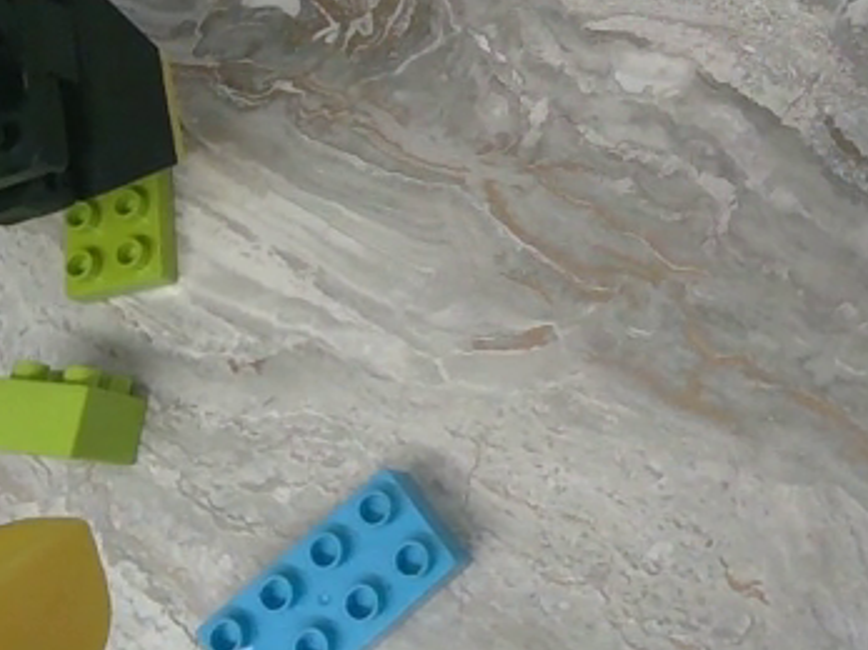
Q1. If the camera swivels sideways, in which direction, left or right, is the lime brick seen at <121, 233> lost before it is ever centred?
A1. right

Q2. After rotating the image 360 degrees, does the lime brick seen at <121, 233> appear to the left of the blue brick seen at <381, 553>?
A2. yes

